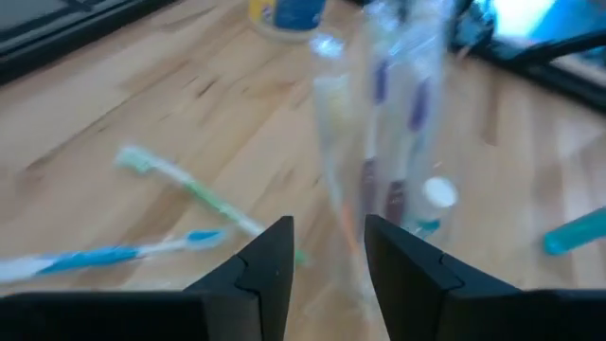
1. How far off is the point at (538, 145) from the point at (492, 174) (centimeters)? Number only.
12.0
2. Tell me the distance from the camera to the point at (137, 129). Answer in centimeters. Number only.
29.8
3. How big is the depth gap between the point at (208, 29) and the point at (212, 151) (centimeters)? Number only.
11.7
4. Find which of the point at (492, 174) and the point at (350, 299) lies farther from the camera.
point at (492, 174)
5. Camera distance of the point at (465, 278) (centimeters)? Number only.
6.3
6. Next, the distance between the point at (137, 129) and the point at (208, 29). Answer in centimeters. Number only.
19.8
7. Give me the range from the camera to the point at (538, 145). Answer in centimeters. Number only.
42.3
